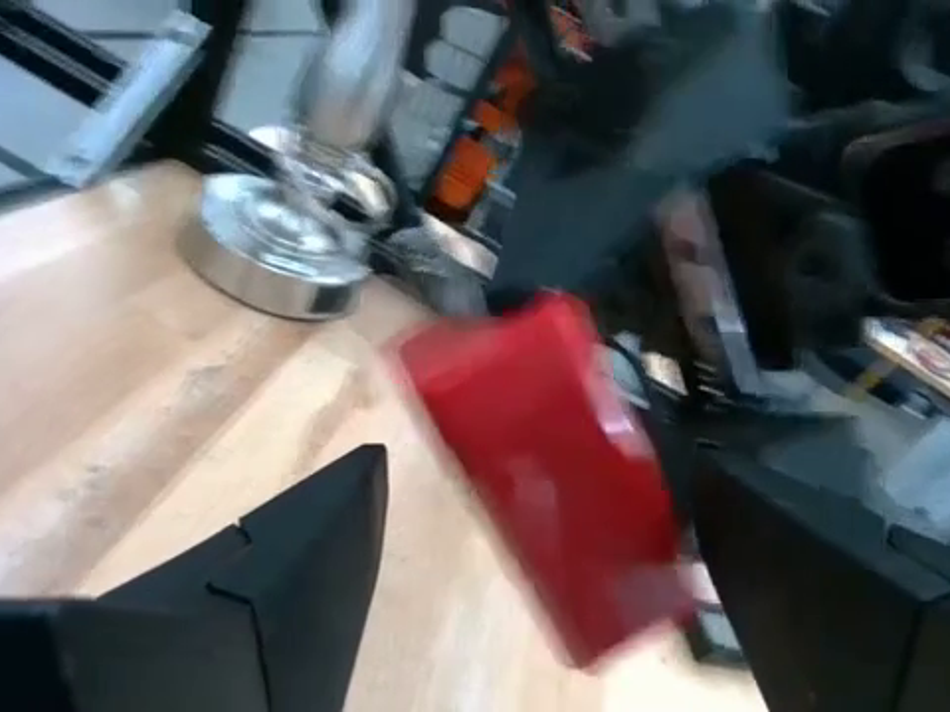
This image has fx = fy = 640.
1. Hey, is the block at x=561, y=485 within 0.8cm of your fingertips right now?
no
